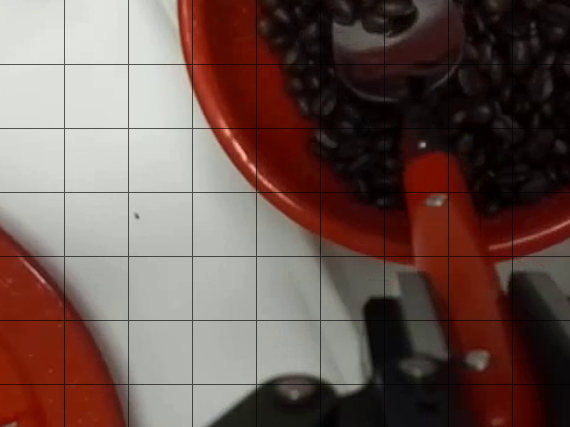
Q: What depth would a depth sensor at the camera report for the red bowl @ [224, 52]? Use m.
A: 0.258
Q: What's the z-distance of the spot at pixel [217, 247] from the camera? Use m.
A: 0.331
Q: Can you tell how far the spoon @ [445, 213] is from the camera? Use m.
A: 0.185
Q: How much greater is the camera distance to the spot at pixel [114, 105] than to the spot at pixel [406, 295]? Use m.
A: 0.170
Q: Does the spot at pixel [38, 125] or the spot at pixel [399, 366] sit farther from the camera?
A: spot at pixel [38, 125]
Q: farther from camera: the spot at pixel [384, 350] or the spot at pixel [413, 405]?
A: spot at pixel [384, 350]
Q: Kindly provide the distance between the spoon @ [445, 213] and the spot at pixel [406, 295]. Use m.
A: 0.034
